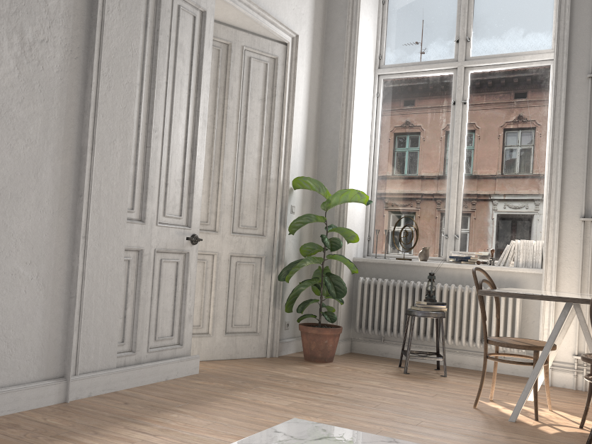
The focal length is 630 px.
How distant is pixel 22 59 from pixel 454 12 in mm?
4389

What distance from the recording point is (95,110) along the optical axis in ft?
12.1

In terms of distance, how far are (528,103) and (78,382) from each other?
14.9 feet

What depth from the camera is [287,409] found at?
3697 millimetres

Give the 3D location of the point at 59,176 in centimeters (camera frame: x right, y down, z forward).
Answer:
(-132, -25, 348)

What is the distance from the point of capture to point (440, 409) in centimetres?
396

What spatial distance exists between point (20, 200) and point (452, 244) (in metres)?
4.04

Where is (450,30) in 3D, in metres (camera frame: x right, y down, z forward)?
(1.52, -1.88, 6.25)

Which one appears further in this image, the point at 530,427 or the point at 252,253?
the point at 252,253

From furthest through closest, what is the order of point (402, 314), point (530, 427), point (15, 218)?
point (402, 314)
point (530, 427)
point (15, 218)

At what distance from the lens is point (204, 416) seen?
3427mm

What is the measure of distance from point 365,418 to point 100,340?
1.65 metres

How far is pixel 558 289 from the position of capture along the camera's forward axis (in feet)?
16.8

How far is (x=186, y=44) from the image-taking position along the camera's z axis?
4496 millimetres

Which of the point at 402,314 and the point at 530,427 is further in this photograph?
the point at 402,314

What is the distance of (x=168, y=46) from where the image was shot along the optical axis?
4288 mm

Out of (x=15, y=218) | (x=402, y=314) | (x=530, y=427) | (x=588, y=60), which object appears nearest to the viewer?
(x=15, y=218)

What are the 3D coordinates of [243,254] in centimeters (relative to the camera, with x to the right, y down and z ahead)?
(-45, 28, 538)

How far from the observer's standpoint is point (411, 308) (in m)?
5.42

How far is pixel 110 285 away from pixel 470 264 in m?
3.27

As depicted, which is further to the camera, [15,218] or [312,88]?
[312,88]

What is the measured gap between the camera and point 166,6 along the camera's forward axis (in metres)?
4.26

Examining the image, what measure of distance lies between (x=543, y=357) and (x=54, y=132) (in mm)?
3087
